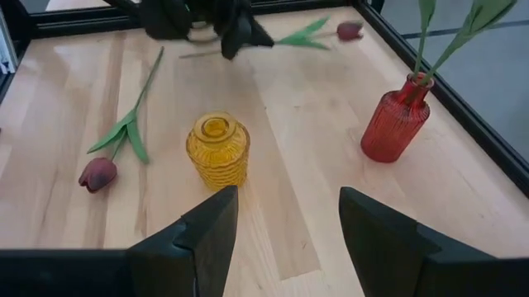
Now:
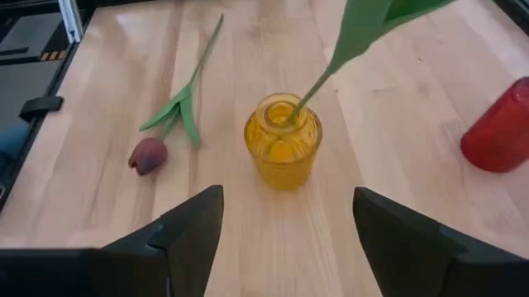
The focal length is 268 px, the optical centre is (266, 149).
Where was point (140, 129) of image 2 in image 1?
[88, 152]
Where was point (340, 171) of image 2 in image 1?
[272, 172]
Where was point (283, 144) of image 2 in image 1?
[219, 151]
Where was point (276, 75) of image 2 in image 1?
[214, 97]
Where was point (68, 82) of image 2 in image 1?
[5, 112]
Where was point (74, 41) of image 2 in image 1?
[9, 72]
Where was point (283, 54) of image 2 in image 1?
[220, 79]
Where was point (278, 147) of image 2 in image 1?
[216, 154]
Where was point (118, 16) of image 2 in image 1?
[56, 48]
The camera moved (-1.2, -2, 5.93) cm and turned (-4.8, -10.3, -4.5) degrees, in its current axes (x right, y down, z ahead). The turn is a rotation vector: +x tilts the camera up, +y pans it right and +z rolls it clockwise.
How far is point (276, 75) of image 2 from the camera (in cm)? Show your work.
In image 1: (214, 97)
Lens distortion: small
With the camera's turn undone = (214, 97) rotated by (4.8, 10.3, 4.5) degrees = (267, 72)
Disparity in x = 267 − 276 = -9 px, too small to triangulate
Depth ≈ 39.4 cm
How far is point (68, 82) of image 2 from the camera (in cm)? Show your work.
In image 1: (5, 112)
Lens distortion: small
With the camera's turn undone = (5, 112) rotated by (4.8, 10.3, 4.5) degrees = (86, 79)
Disparity in x = 86 − 68 = 18 px
Pixels from centre = 86 − 266 = -180 px
Depth = (focal length × move right − pixels from centre × move ahead) / disparity = (268 × (-1.2) − (-180) × 5.93) / 18 = (-321.6 − (-1067.4)) / 18 = 745.8 / 18 = 41.4 cm
